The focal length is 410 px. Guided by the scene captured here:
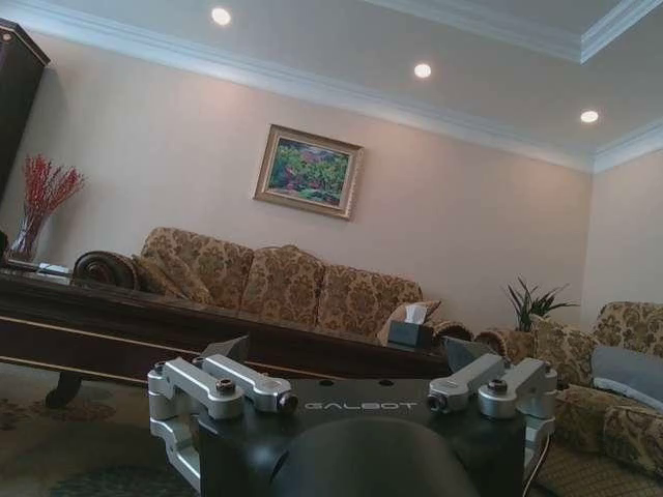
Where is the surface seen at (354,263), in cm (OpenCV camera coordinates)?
(22.4, 10.0, 323.4)

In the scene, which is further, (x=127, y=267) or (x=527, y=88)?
(x=527, y=88)

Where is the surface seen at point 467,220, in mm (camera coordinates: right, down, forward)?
(1195, -263, 3425)

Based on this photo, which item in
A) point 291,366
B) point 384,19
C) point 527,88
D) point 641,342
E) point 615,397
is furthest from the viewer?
point 527,88

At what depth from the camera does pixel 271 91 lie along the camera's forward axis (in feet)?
10.951

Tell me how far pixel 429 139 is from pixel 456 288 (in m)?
1.295

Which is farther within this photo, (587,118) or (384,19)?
(587,118)

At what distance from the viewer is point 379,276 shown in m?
2.963

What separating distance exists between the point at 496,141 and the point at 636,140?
107.8 cm

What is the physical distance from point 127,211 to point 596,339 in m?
3.128

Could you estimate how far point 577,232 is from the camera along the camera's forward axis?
3.569 m

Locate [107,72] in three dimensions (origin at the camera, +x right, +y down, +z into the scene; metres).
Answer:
(-1.727, -1.404, 3.156)

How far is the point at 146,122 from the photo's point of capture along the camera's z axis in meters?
3.150

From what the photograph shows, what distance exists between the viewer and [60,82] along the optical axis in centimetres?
309.1

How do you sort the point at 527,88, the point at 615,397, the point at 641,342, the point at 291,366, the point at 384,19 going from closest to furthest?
the point at 291,366, the point at 615,397, the point at 641,342, the point at 384,19, the point at 527,88

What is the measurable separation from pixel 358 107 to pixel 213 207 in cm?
147.6

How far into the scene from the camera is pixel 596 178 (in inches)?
143.74

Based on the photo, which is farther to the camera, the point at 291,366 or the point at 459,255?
the point at 459,255

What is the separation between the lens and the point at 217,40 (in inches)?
124.79

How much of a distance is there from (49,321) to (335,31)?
8.612 ft

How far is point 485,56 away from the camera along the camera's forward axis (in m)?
2.764

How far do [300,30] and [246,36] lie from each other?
468 mm

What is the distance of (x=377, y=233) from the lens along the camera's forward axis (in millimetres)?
3295
